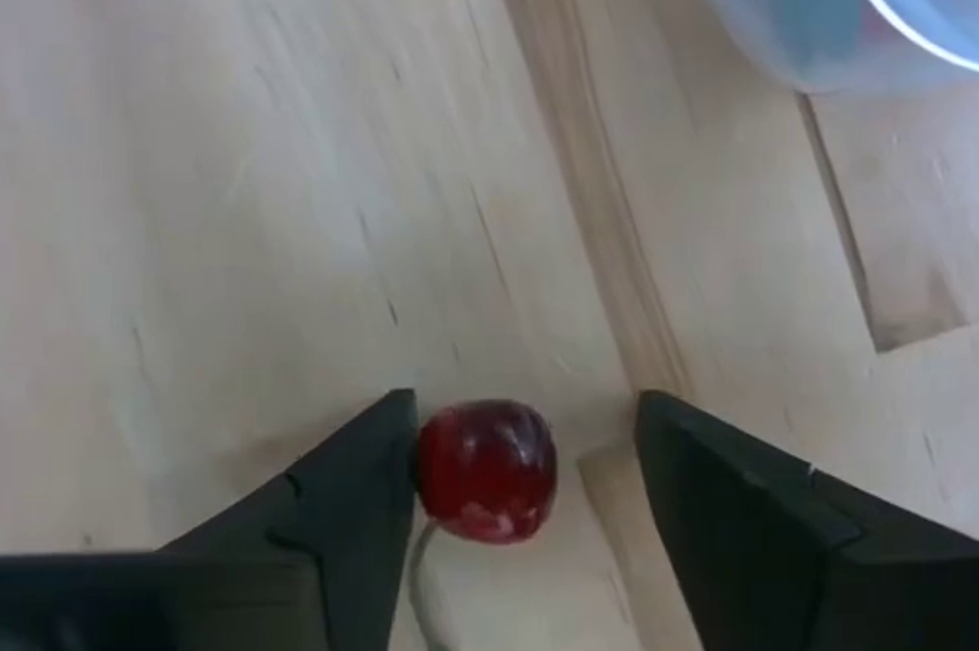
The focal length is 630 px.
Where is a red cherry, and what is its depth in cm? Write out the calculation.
Position in the image: (487, 471)
Edges: (488, 400), (488, 543)
Apparent span = 543 − 400 = 143 px
True span ≈ 2.2 cm
Distance = focal length × true span ÷ apparent span = 630 × 2.2 ÷ 143 = 9.7 cm
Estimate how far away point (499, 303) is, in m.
0.110
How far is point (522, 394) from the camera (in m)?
0.110
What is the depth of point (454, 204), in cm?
10.9
